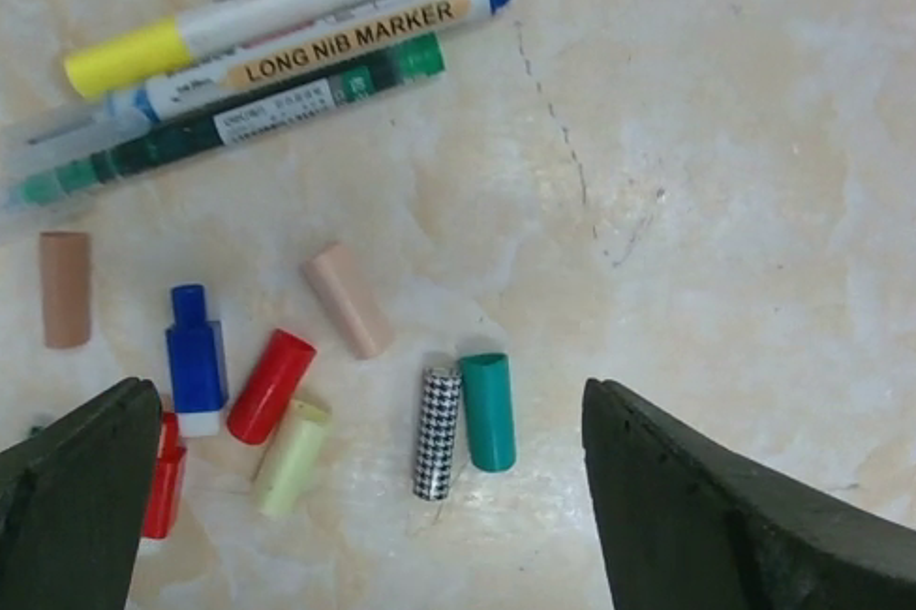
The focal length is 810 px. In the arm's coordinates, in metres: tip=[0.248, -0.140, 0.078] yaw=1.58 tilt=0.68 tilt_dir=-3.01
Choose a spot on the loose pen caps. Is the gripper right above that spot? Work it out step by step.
Loose pen caps: pixel (273, 385)
Going straight down, the gripper lands at: (393, 325)
Gap right in the image ≈ -0.031 m
Gap up in the image ≈ -0.017 m
Image right, in the arm's axes = (cos(yaw), sin(yaw)) = (cos(1.58), sin(1.58)) = (-0.009, 1.000)
Image up, in the arm's axes = (-sin(yaw), cos(yaw)) = (-1.000, -0.009)
Move = gap right · image right + gap up · image up = -0.031 · (-0.009, 1.000) + (-0.017) · (-1.000, -0.009) = (0.017, -0.031) m
Goal = tip + move = (0.248, -0.140) + (0.017, -0.031) = (0.265, -0.171) m
Length of the move = √(0.017² + (-0.031)²) = 0.035 m
Lined up (within 0.02 m)? 0.035 ≥ 0.02, so no
